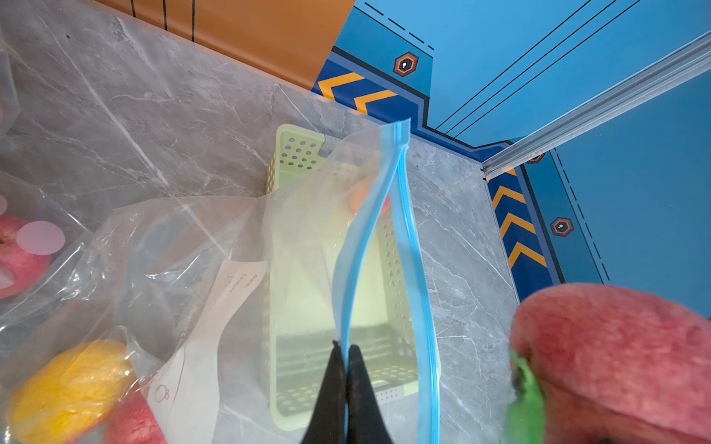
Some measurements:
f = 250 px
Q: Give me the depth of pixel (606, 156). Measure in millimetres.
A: 565
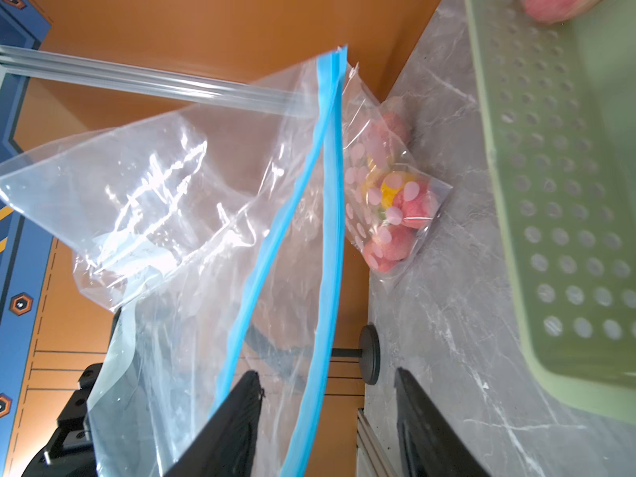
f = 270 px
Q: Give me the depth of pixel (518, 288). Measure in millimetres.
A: 135
